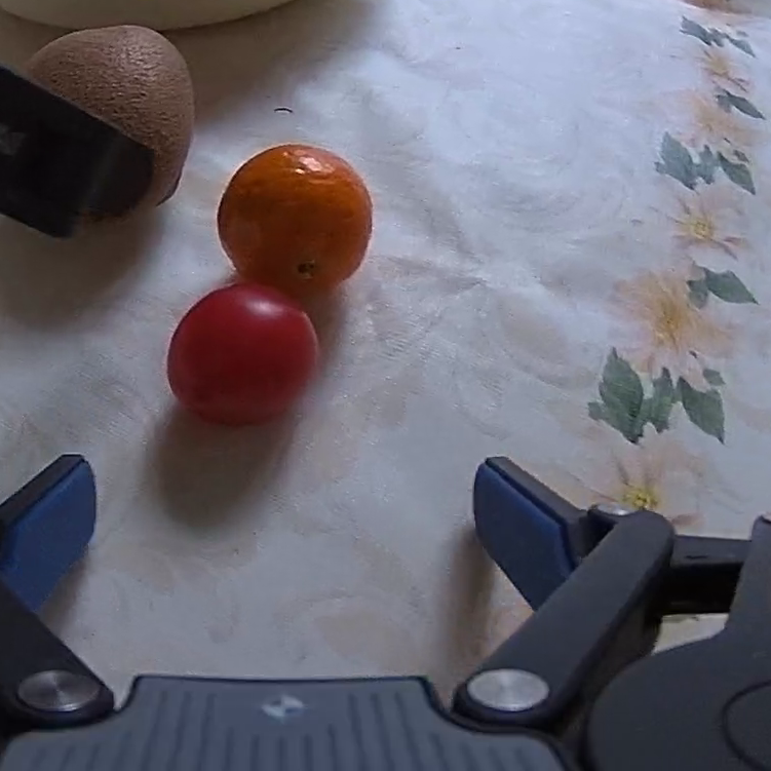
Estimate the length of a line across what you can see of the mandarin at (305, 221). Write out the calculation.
True size ≈ 3.7 cm
Edge pixels: (223, 195), (369, 241)
Apparent size = √((369 − 223)² + (241 − 195)²) = 153 px
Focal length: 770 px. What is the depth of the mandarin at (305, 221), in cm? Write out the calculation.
Distance from the camera = focal length × true size ÷ apparent size = 770 × 3.7 ÷ 153 = 18.6 cm
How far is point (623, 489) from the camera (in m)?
0.160
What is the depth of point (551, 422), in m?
0.172
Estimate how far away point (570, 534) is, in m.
0.097
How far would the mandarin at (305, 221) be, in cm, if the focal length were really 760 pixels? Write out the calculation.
Distance from the camera = focal length × true size ÷ apparent size = 760 × 3.7 ÷ 153 = 18.4 cm
